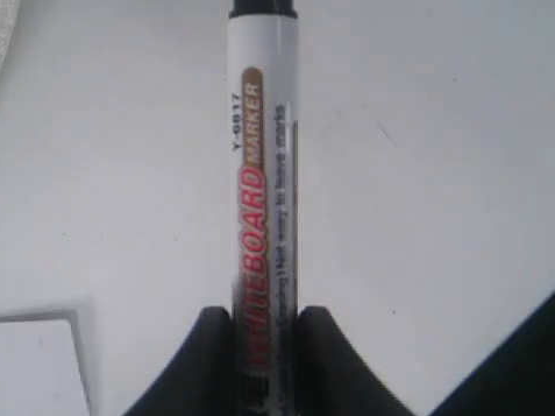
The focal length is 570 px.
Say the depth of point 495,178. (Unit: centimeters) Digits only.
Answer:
19.8
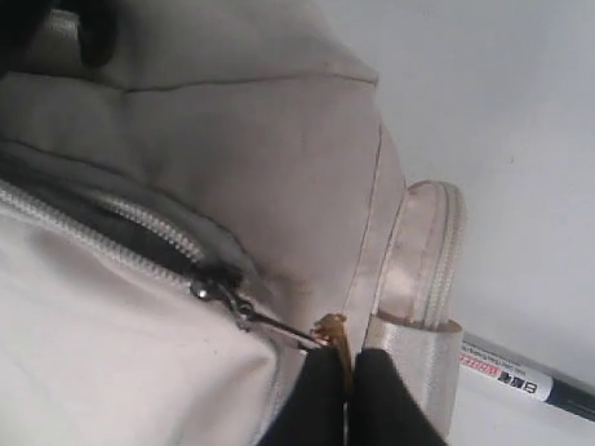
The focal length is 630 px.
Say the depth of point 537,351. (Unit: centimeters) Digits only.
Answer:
34.4
